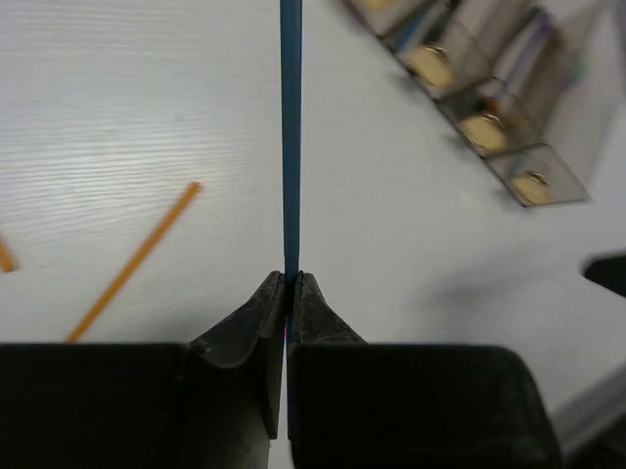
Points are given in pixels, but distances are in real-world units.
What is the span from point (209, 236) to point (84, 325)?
0.302ft

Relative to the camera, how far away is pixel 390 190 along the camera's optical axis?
33.3 cm

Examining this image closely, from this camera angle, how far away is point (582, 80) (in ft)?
1.54

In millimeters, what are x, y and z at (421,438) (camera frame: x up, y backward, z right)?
(-15, -29, 9)

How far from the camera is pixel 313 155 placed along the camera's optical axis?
0.987 ft

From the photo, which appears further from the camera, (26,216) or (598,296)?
(598,296)

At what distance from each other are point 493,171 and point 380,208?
5.86 inches

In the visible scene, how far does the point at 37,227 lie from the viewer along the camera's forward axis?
21.9 cm

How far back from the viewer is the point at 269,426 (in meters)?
0.09

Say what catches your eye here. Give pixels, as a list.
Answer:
- thin blue stick (290, 147)

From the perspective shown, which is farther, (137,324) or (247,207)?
(247,207)

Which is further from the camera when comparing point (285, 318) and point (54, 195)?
point (54, 195)

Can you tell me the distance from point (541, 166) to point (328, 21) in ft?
0.76

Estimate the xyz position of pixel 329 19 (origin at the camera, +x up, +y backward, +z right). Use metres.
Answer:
(0.180, -0.312, 0.019)

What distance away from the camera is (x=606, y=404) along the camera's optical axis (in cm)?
46.2

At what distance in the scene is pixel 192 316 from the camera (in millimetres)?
255

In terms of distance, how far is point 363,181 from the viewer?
1.053 feet

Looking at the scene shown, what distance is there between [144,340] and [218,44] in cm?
20.8
